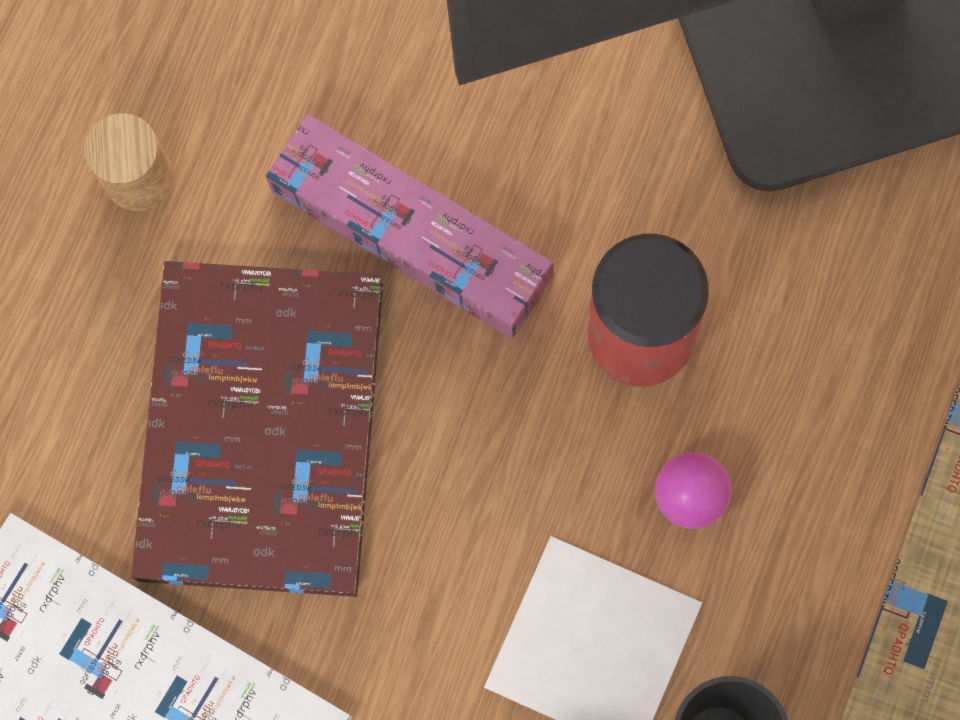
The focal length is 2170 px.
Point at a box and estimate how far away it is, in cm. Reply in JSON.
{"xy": [410, 226], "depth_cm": 132.2}
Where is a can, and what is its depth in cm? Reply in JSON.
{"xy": [646, 309], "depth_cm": 122.0}
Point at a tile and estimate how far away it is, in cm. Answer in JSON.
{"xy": [592, 640], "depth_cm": 130.0}
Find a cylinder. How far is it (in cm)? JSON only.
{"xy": [129, 161], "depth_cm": 131.1}
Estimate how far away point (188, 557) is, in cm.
129.6
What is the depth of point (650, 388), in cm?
133.4
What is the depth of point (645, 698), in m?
1.292
